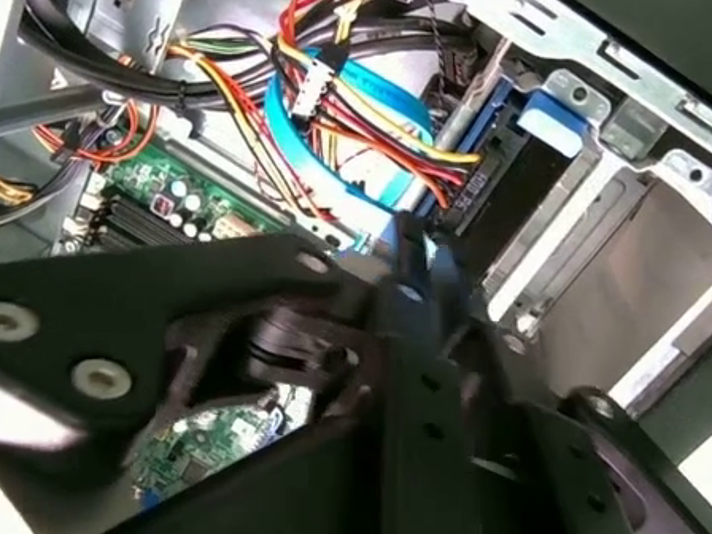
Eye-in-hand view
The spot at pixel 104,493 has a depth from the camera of 0.070 m.
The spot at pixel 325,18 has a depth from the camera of 0.182 m.
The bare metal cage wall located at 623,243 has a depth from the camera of 0.289 m.
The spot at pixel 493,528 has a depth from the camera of 0.080 m.
